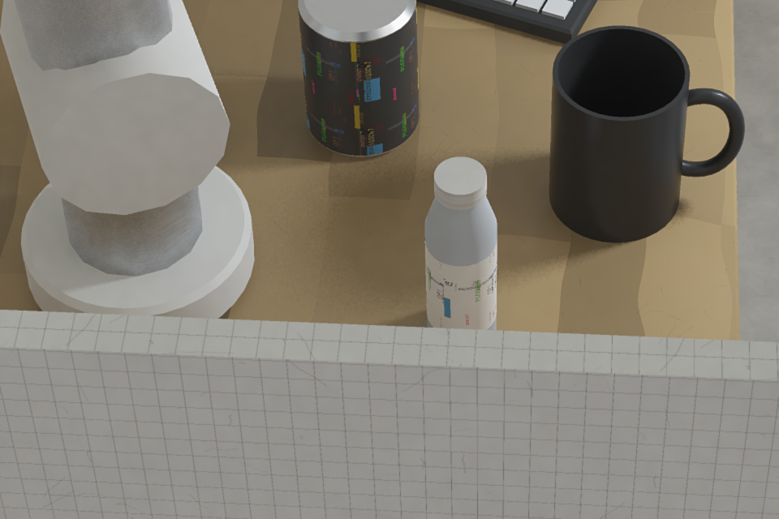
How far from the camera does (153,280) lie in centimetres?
150.3

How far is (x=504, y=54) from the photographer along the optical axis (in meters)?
1.677

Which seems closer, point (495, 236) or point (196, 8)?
point (495, 236)

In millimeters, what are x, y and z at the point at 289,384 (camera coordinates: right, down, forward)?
(-41, 52, 1024)

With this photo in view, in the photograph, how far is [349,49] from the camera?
5.052 feet

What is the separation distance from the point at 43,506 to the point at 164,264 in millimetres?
418

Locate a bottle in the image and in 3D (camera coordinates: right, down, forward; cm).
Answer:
(461, 249), at (4.1, -0.6, 143.4)

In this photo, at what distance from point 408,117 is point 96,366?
612 millimetres

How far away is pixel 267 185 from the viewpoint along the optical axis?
63.07 inches

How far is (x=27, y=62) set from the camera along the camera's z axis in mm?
1410

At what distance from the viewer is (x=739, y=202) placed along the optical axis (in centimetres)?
277.5

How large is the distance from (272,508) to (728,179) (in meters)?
0.593

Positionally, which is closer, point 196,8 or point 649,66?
point 649,66

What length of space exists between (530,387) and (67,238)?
1.898 feet

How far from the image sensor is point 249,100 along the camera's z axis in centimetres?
165.4

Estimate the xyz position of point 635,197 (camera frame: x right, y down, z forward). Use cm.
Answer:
(15.1, -3.8, 153.1)

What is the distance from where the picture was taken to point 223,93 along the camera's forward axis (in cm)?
165.9

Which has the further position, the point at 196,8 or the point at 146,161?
the point at 196,8
